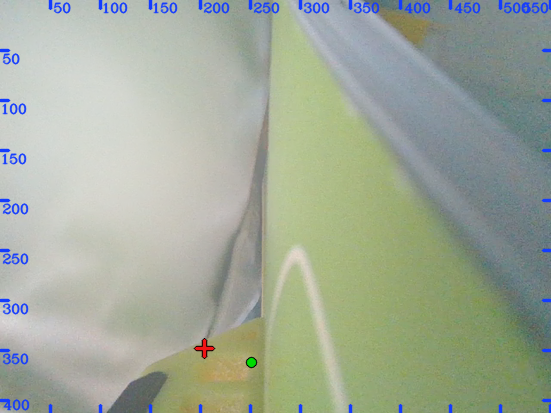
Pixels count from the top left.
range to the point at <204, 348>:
2.8 inches
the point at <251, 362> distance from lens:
2.7 inches
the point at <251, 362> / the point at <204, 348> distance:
0.5 inches
